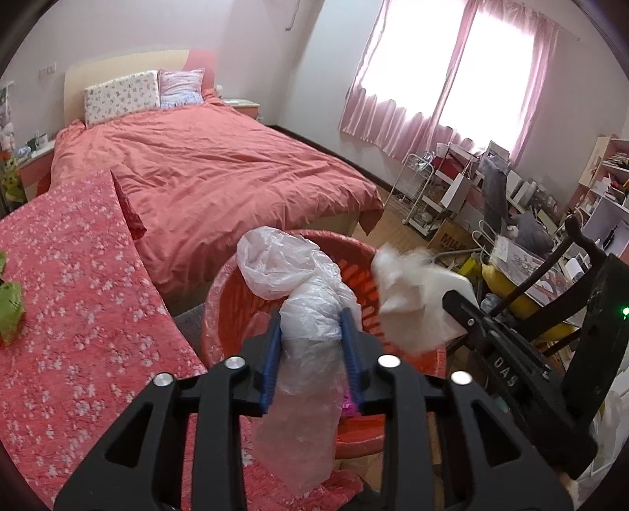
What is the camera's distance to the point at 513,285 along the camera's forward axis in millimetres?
664

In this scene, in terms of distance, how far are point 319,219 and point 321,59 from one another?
8.191ft

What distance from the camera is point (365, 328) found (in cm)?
39.0

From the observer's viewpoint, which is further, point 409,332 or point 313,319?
point 409,332

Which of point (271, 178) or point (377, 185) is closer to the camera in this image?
point (271, 178)

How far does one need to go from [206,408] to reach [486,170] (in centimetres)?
150.5

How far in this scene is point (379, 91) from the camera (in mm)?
1960

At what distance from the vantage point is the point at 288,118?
280.9 centimetres

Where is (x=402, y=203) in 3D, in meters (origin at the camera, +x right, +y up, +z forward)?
(0.850, 0.516, 2.180)

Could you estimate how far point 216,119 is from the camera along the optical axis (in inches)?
55.61

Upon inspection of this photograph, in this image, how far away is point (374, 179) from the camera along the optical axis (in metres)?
2.447

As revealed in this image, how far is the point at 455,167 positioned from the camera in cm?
152.4

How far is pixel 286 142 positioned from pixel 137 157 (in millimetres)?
838

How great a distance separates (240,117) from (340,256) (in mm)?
1683

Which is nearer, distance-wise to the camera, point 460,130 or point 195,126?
point 195,126

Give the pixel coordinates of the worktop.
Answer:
(79, 315)

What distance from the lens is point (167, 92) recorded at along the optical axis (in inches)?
56.55

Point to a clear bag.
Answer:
(299, 283)

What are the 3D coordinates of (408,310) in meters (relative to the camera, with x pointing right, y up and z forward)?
(0.076, -0.043, 0.182)
